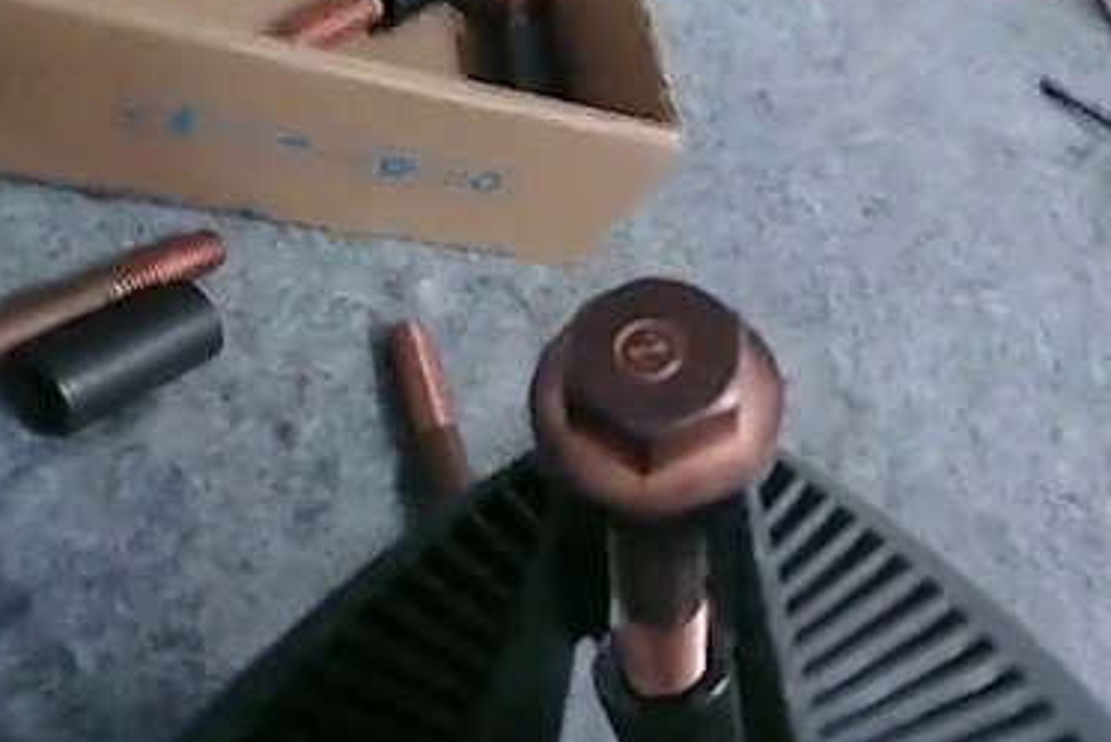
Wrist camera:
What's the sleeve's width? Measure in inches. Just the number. 0.7
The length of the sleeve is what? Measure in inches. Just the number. 1.4
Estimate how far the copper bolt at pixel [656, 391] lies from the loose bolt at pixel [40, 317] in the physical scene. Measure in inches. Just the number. 7.1
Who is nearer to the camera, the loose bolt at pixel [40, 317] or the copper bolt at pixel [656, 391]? copper bolt
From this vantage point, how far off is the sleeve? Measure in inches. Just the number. 9.7
